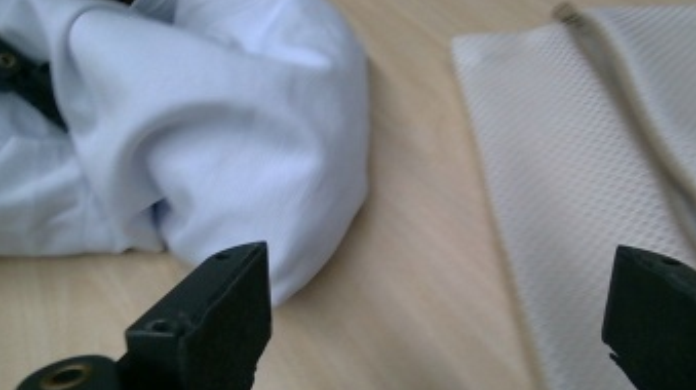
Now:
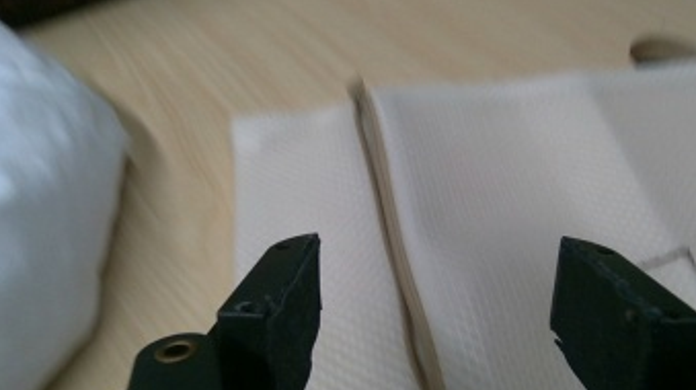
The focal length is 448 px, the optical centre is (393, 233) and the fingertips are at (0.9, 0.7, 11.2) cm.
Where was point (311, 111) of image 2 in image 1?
[522, 33]
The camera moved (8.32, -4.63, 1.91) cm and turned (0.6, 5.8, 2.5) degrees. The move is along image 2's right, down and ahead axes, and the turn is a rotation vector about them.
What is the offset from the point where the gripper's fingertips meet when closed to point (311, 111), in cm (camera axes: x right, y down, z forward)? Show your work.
Match in image 1: (522, 33)
Lens distortion: small
Without the rotation = (522, 33) rotated by (-0.6, -5.8, -2.5) degrees = (465, 39)
Shift in x = 465 - 311 = 154 px
Pixels from centre = 465 - 393 = 72 px
Depth = (focal length * move right - pixels from centre * move ahead) / shift = (448 * 8.32 - 72 * 1.91) / 154 = (3727.36 - 137.52) / 154 = 3589.84 / 154 = 23.3 cm
Right of the camera = (x - centre x) * depth / focal length = (311 - 393) * 23.3 / 448 = -4.3 cm
Down from the camera = (y - centre y) * depth / focal length = (111 - 233) * 23.3 / 448 = -6.3 cm
Offset = (right, down, depth) - fingertips = (-4.3, -6.3, 23.3) - (0.9, 0.7, 11.2) = (-5.2, -7.0, 12.1) cm
Would the fingertips close on that exact spot? no
